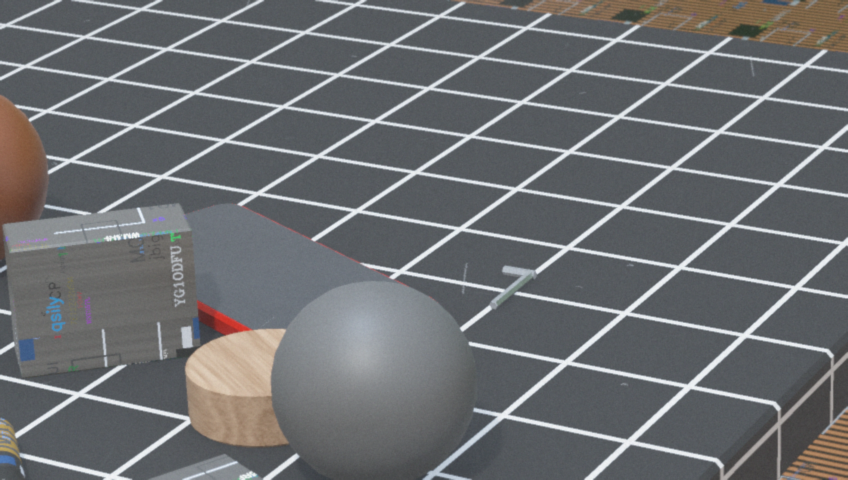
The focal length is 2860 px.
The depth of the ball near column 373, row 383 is 88.9 cm.
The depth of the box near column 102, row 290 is 101.2 cm.
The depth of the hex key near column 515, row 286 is 107.1 cm.
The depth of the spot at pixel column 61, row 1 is 143.8 cm.
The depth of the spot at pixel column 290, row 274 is 107.6 cm.
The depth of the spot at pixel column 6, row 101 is 109.8 cm.
